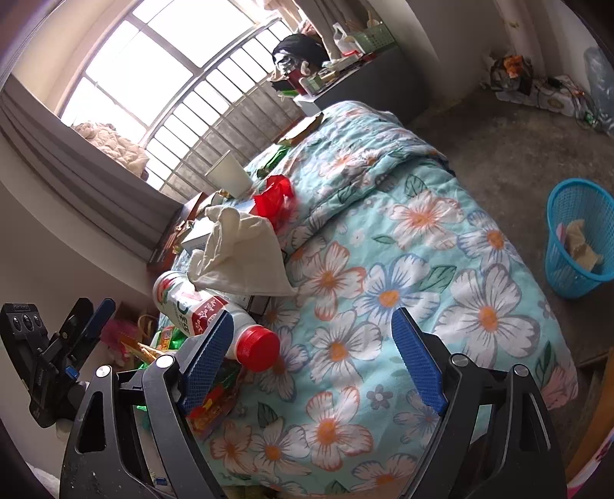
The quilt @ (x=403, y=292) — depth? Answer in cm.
16.7 centimeters
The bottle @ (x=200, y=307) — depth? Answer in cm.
20.7 centimeters
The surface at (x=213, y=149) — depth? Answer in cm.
204.6 centimeters
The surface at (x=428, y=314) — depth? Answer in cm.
14.4 centimeters
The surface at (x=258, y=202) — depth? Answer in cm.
27.3 centimeters
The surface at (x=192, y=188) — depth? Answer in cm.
224.0 centimeters
